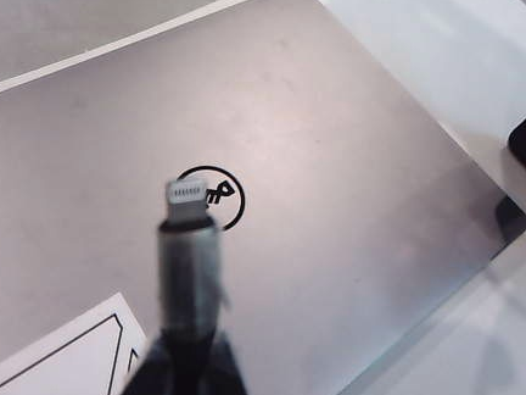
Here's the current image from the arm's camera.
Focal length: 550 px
| end effector lateral offset to the laptop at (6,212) | 108mm left |
| estimated depth of the laptop | 270mm |
